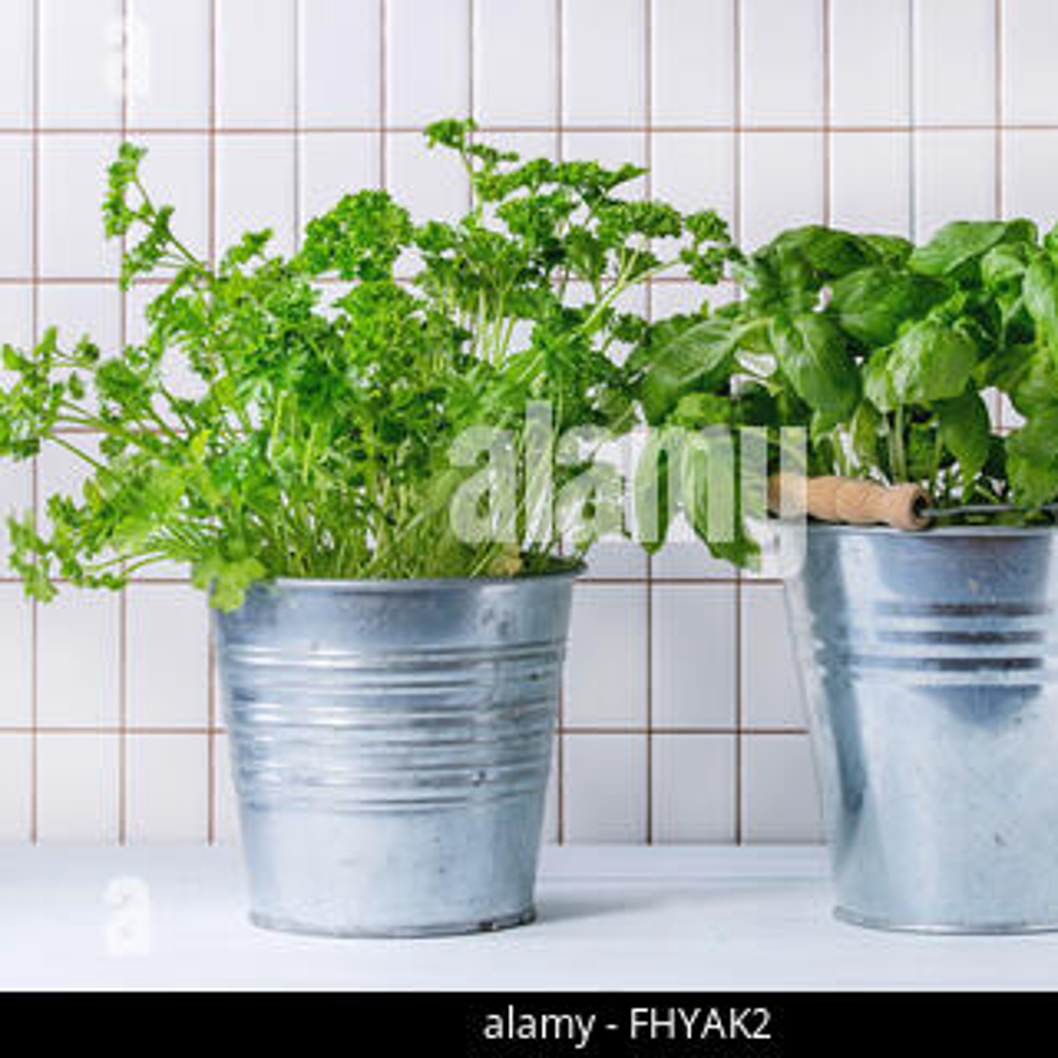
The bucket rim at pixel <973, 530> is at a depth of 107.8 cm.
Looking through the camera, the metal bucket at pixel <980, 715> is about 108.9 cm away.
